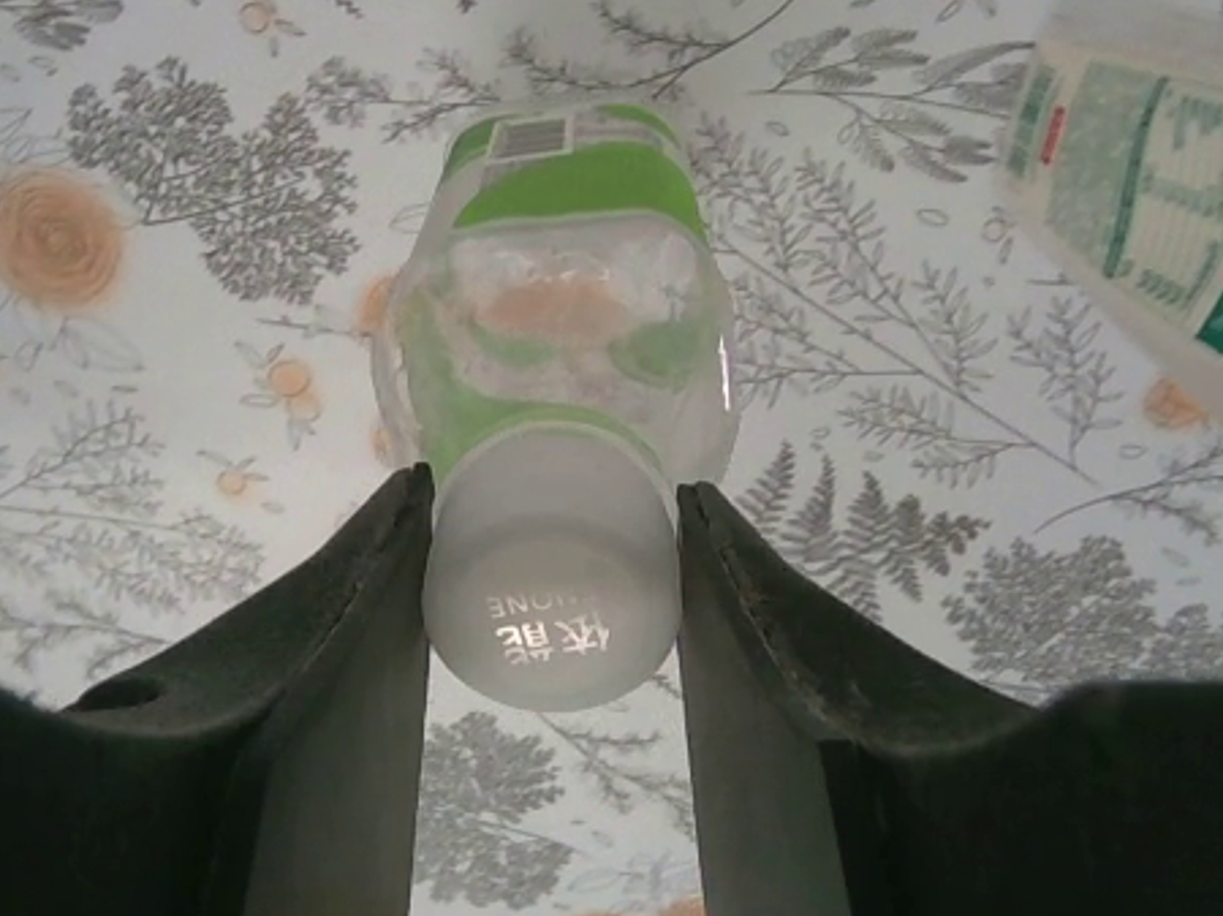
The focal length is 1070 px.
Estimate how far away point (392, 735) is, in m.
0.10
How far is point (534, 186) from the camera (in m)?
0.18
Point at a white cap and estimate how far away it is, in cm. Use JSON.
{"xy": [550, 602], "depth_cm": 12.8}
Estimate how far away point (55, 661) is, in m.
0.37
